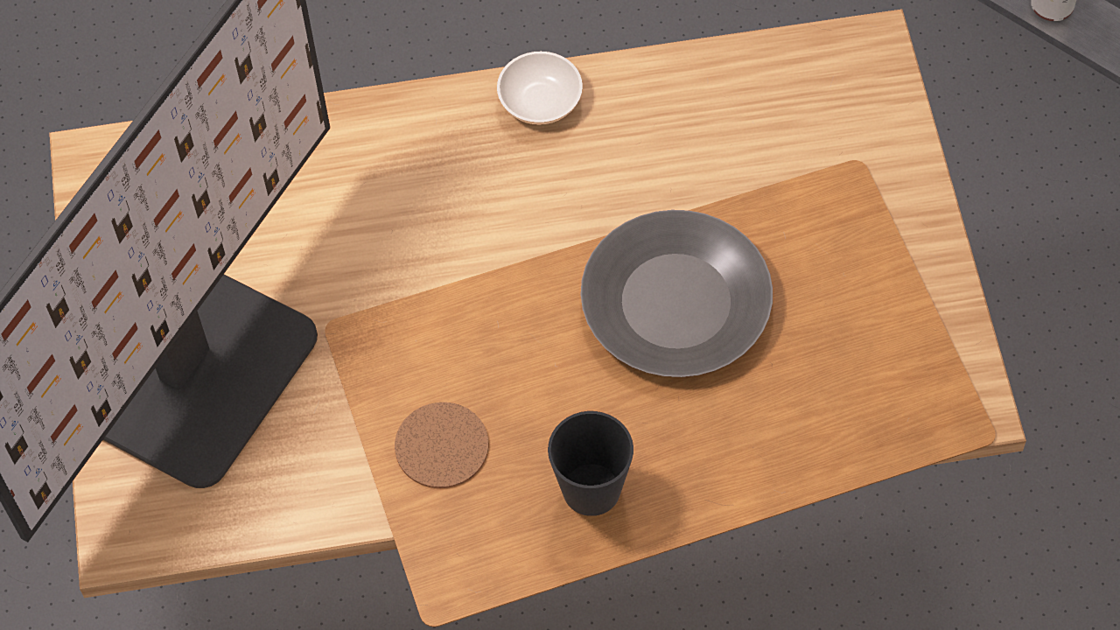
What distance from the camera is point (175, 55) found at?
3569 millimetres

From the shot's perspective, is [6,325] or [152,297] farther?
[152,297]

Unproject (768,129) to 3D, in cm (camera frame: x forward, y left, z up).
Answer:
(255.2, -22.7, 20.1)

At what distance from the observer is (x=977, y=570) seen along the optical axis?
3134 millimetres

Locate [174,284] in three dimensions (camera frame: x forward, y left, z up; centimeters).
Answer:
(225.2, 37.0, 2.9)

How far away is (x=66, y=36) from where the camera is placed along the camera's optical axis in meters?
3.591

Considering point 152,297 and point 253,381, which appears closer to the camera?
point 152,297

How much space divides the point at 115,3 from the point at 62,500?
33.00 inches

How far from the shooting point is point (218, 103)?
7.099 feet

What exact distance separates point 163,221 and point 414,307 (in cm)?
36.4

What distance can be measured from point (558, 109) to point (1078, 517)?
3.447ft

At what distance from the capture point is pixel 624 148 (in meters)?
2.545

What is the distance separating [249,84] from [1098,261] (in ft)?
5.168

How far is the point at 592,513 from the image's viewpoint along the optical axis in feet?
7.621

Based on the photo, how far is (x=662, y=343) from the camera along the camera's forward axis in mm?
2420

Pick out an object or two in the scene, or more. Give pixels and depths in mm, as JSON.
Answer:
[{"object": "monitor", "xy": [158, 271], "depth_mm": 2208}, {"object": "plate", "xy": [676, 293], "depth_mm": 2448}]

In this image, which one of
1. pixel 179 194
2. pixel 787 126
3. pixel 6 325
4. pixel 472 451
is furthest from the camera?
pixel 787 126

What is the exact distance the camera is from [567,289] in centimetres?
245.8
